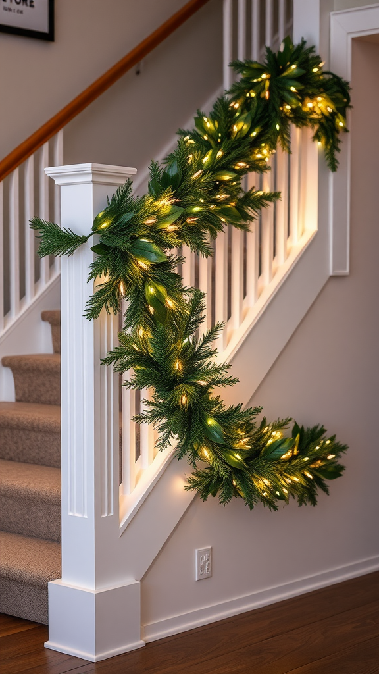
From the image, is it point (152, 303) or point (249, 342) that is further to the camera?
point (249, 342)

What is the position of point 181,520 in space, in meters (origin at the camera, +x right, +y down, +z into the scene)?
(-0.03, 0.62, 2.85)

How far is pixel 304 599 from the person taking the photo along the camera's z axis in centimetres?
319

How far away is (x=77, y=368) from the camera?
2592 mm

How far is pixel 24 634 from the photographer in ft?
8.84

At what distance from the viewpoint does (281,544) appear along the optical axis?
3227mm

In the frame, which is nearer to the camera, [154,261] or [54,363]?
[154,261]

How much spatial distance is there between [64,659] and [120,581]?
0.28 m

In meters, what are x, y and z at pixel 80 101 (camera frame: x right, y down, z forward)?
(-0.50, -1.07, 3.81)

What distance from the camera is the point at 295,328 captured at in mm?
3240

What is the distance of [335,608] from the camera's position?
307 cm

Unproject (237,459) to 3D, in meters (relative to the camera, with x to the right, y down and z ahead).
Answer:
(0.15, 0.40, 2.70)

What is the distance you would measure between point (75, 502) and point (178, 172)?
1.07 meters

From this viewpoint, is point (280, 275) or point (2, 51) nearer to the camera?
point (280, 275)

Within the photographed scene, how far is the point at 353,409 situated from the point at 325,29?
1.53 m

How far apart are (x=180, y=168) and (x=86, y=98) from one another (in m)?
1.43

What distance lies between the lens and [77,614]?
2.56 m

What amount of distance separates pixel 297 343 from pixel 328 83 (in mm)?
1004

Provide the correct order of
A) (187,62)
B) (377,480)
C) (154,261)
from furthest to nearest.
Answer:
1. (187,62)
2. (377,480)
3. (154,261)

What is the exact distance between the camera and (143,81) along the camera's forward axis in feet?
14.8

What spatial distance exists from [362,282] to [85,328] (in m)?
1.46

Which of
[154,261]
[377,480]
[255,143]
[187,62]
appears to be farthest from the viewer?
[187,62]

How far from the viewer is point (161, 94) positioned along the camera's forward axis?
462cm
